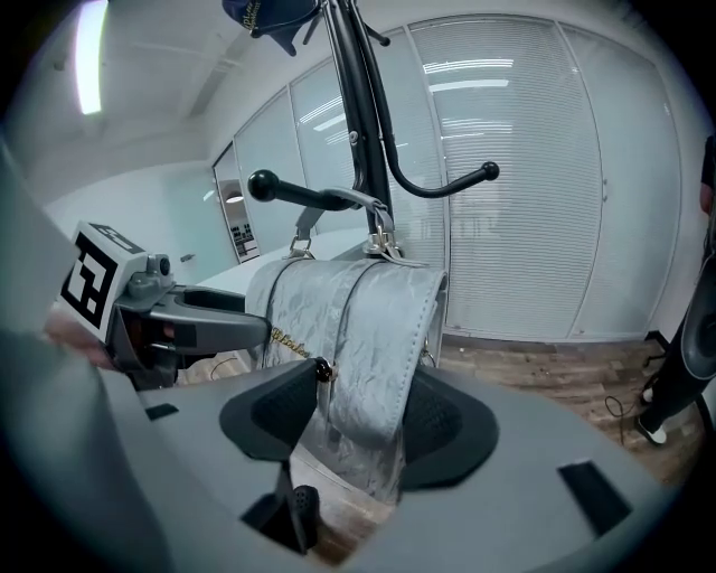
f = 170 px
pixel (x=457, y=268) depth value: 106.3 cm
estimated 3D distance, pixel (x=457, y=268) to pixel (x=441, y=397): 119.8 cm
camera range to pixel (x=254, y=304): 12.7 cm
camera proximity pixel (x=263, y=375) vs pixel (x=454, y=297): Pixel (x=263, y=375)
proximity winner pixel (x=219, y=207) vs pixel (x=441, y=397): Pixel (x=441, y=397)
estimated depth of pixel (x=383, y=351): 7.5 cm
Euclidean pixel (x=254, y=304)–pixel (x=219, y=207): 308.3 cm
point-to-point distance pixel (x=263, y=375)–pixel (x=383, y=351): 5.6 cm
